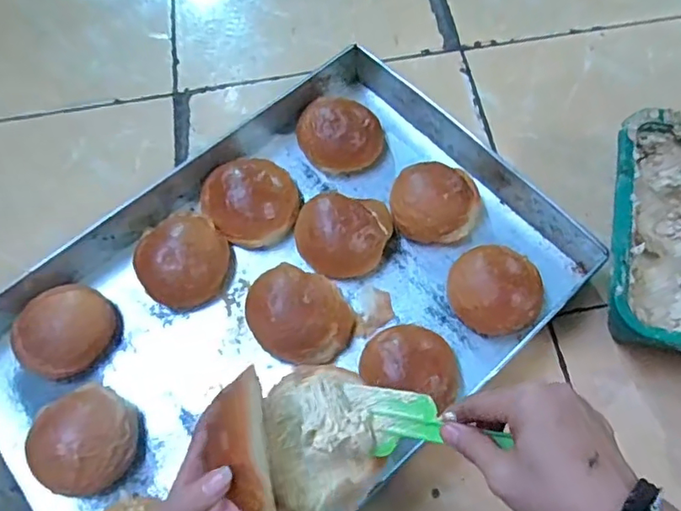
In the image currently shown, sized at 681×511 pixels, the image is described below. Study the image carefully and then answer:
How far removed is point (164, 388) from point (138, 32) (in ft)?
1.728

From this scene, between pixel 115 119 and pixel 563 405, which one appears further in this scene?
pixel 115 119

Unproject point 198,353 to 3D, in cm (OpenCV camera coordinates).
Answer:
(-15.5, 10.8, 61.0)

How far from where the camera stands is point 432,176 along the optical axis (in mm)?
609

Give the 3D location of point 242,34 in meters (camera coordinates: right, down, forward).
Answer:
(-0.142, -0.322, 0.803)

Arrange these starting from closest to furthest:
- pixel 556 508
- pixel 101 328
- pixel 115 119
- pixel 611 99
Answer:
pixel 556 508 < pixel 101 328 < pixel 611 99 < pixel 115 119

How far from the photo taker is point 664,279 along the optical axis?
550 millimetres

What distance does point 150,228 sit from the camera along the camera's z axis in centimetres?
65.6

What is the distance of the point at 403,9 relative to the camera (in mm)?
788

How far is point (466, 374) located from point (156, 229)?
0.388 m

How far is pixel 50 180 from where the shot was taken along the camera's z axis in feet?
2.369

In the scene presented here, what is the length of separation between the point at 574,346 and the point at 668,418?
0.369 ft

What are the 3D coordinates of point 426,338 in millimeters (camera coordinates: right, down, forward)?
(88, 84, 545)

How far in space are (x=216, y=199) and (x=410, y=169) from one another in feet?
0.744

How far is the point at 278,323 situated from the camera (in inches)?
22.00

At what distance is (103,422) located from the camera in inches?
21.66

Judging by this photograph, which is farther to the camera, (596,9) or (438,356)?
(596,9)

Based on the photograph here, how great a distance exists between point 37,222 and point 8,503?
0.324 meters

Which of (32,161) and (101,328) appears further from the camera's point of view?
(32,161)

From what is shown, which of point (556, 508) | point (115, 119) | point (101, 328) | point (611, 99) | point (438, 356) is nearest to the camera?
point (556, 508)

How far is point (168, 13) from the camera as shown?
0.824 m

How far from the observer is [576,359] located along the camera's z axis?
56.4cm

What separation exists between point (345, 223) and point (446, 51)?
0.330m
